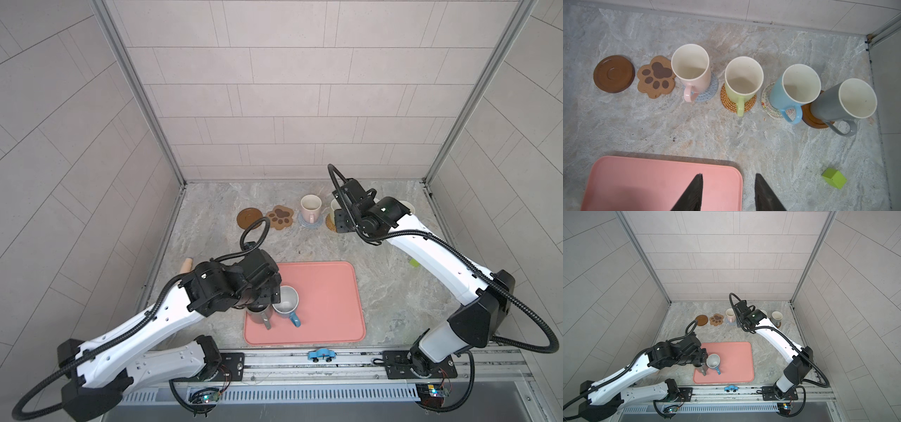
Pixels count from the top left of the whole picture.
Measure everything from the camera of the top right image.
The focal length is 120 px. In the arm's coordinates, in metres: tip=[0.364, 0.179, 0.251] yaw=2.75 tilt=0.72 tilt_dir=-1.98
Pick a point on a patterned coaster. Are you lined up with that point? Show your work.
Patterned coaster: pixel (767, 104)
Where the gripper would land, going straight down: (726, 155)
Gap right in the image ≈ 0.121 m
Gap up in the image ≈ 0.133 m
Image right, in the arm's axes = (cos(yaw), sin(yaw)) = (cos(2.75), sin(2.75)) = (-0.924, 0.382)
Image up, in the arm's axes = (-sin(yaw), cos(yaw)) = (-0.382, -0.924)
Move = gap right × image right + gap up × image up = 0.121 × (-0.924, 0.382) + 0.133 × (-0.382, -0.924) = (-0.163, -0.077) m
Target = tip + move = (0.364, 0.179) + (-0.163, -0.077) = (0.201, 0.102) m
Length of the move = √((-0.163)² + (-0.077)²) = 0.180 m
Lined up (within 0.02 m)? 0.180 ≥ 0.02, so no
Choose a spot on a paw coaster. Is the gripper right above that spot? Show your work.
Paw coaster: pixel (656, 76)
Where the gripper would land, going straight down: (726, 155)
Gap right in the image ≈ -0.218 m
Gap up in the image ≈ 0.215 m
Image right, in the arm's axes = (cos(yaw), sin(yaw)) = (cos(2.75), sin(2.75)) = (-0.924, 0.382)
Image up, in the arm's axes = (-sin(yaw), cos(yaw)) = (-0.382, -0.924)
Move = gap right × image right + gap up × image up = -0.218 × (-0.924, 0.382) + 0.215 × (-0.382, -0.924) = (0.119, -0.282) m
Target = tip + move = (0.364, 0.179) + (0.119, -0.282) = (0.483, -0.103) m
Length of the move = √(0.119² + (-0.282)²) = 0.306 m
Lined up (within 0.02 m)? 0.306 ≥ 0.02, so no
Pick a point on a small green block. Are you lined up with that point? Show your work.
Small green block: pixel (833, 178)
Where the gripper would land, going straight down: (726, 155)
Gap right in the image ≈ 0.267 m
Gap up in the image ≈ -0.048 m
Image right, in the arm's axes = (cos(yaw), sin(yaw)) = (cos(2.75), sin(2.75)) = (-0.924, 0.382)
Image up, in the arm's axes = (-sin(yaw), cos(yaw)) = (-0.382, -0.924)
Move = gap right × image right + gap up × image up = 0.267 × (-0.924, 0.382) + (-0.048) × (-0.382, -0.924) = (-0.228, 0.146) m
Target = tip + move = (0.364, 0.179) + (-0.228, 0.146) = (0.136, 0.325) m
Length of the move = √((-0.228)² + 0.146²) = 0.271 m
Lined up (within 0.02 m)? 0.271 ≥ 0.02, so no
